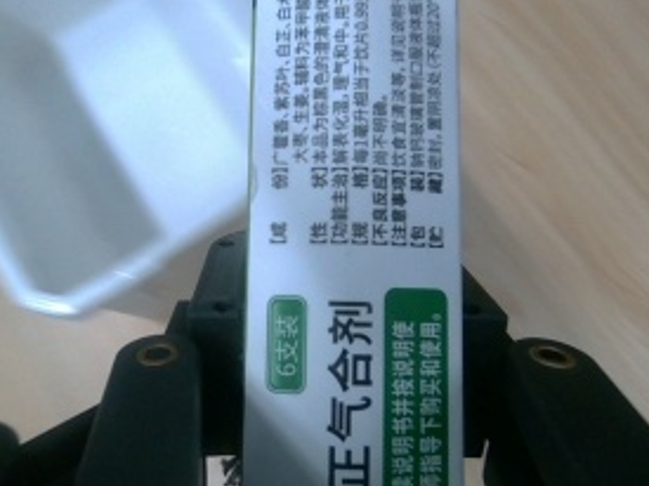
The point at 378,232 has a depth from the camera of seven centimetres.
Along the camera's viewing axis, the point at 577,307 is thirty-two centimetres out.
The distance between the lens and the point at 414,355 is seven centimetres.
